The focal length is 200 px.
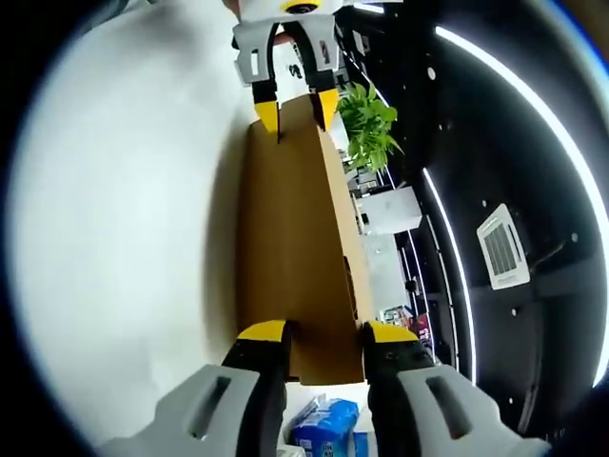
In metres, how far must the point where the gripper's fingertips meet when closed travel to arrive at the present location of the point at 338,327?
0.025

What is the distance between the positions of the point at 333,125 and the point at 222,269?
70.9 centimetres

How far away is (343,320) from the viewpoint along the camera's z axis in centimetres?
10.3

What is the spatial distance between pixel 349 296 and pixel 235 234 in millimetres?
118

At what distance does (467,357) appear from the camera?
2.705 meters

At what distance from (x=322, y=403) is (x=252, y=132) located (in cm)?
37.4

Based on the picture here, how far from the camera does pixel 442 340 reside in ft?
12.784

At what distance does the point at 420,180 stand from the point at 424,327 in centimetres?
323.9

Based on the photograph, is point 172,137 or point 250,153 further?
point 250,153

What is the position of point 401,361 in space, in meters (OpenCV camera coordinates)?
(0.033, 0.053, 0.065)

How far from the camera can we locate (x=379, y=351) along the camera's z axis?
74mm

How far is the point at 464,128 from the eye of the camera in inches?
79.64

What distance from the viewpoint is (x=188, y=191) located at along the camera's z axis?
128 millimetres

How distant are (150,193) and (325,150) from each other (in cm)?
14.1

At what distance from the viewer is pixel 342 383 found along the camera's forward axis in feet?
0.288

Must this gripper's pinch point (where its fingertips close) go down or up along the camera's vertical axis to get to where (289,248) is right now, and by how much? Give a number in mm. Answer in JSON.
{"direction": "up", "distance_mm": 45}

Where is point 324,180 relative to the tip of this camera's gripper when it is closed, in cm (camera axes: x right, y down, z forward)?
(-0.8, -9.2, 1.2)

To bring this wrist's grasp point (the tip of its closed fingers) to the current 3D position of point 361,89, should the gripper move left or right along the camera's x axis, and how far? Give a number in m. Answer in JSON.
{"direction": "right", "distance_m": 0.152}

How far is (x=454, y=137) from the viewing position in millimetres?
2375

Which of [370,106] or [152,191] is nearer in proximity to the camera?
[152,191]

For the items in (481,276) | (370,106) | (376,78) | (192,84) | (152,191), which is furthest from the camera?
(376,78)

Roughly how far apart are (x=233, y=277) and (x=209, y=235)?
0.041m

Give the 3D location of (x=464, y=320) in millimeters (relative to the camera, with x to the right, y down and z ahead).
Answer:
(2953, 1793, 3000)

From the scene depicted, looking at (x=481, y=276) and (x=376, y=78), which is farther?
(x=376, y=78)

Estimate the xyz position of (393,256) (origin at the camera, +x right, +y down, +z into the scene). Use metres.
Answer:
(0.442, 0.146, 1.141)

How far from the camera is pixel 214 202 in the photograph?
0.512 ft

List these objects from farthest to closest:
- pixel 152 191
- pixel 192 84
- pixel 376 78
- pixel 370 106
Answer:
pixel 376 78
pixel 370 106
pixel 192 84
pixel 152 191
